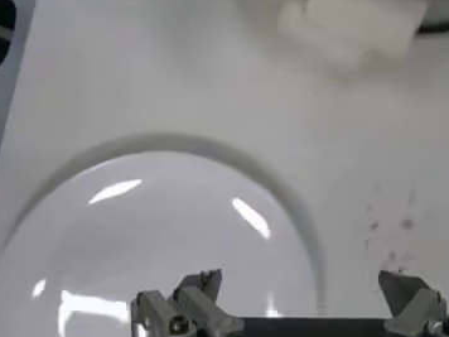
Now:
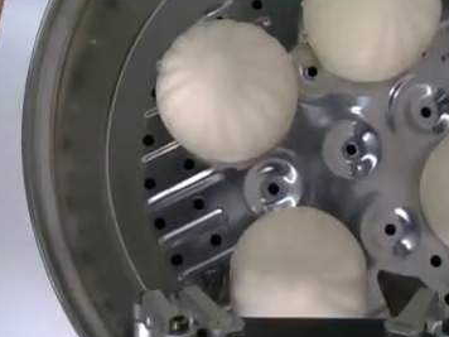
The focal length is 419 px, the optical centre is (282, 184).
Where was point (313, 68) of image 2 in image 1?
out of view
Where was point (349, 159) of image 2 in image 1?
out of view
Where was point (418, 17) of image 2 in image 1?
out of view
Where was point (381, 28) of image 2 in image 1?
out of view
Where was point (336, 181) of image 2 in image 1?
out of view
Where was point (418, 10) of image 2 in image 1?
out of view
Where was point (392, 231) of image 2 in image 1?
out of view
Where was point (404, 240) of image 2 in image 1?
out of view
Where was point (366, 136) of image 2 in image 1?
out of view
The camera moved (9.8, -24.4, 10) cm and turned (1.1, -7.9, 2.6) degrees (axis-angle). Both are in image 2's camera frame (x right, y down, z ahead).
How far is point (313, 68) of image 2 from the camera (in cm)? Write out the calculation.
Same point in image 1: out of view, so can't triangulate
Estimated depth ≈ 25.1 cm
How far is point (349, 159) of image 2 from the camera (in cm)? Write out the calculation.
Same point in image 1: out of view, so can't triangulate
Estimated depth ≈ 24.4 cm
